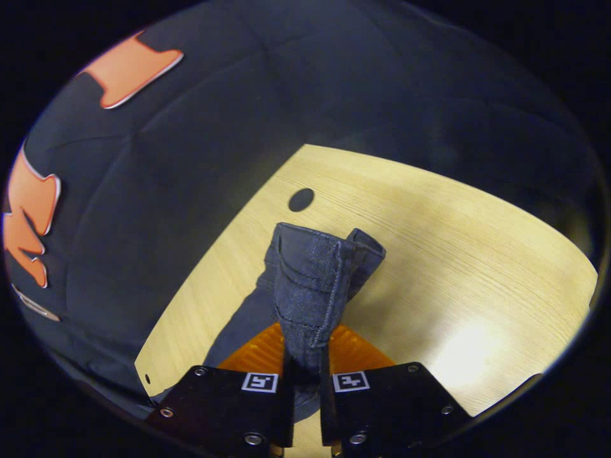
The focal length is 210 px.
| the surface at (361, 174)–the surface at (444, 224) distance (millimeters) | 176 |
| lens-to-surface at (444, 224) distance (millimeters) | 221 |
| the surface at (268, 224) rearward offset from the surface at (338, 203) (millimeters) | 49 |
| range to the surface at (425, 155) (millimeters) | 492 |
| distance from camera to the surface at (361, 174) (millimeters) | 340 |
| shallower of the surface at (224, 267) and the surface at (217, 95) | surface at (217, 95) |
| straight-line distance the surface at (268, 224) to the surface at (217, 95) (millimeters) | 289 |
